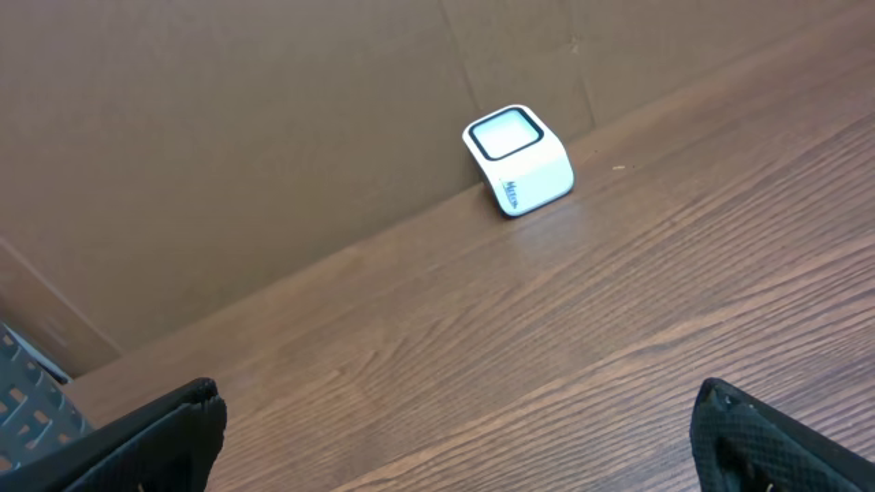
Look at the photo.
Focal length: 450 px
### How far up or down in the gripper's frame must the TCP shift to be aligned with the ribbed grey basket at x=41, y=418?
0.153 meters down

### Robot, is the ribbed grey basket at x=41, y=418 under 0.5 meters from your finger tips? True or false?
true

